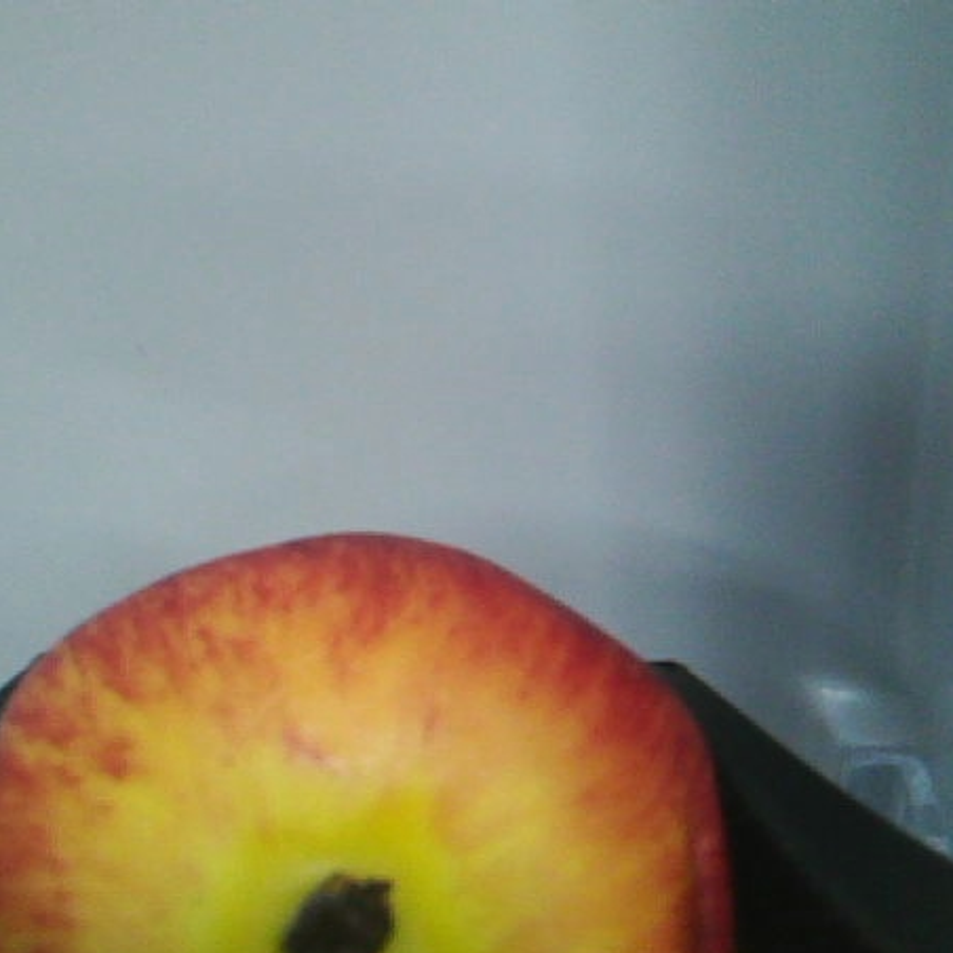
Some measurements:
vertical TCP jog to the apple at (342,720) in wrist frame: Up by 25 millimeters.
side shift to align with the apple at (342,720): Left by 2 millimeters.
